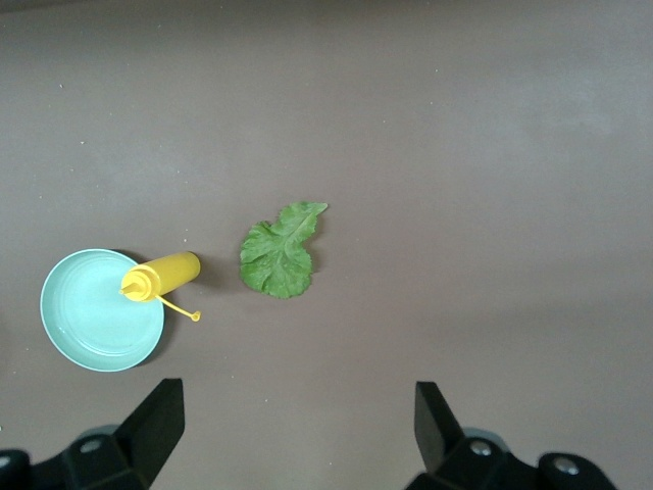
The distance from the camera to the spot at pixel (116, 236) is 622mm.
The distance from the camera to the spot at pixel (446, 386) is 622mm.
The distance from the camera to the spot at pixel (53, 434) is 673mm.
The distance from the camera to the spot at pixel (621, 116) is 559mm.
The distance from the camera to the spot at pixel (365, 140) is 583mm.
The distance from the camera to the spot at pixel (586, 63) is 553mm.
